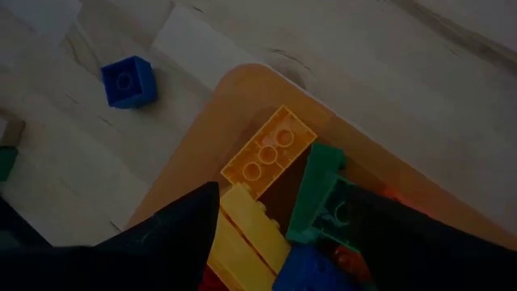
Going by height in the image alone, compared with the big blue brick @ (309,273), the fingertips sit higher.
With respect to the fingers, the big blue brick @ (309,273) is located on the right.
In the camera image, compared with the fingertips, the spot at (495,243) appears lower.
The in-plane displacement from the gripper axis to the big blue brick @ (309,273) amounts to 18 millimetres to the right and 67 millimetres down.
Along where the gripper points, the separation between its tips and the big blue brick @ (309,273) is 21 millimetres.
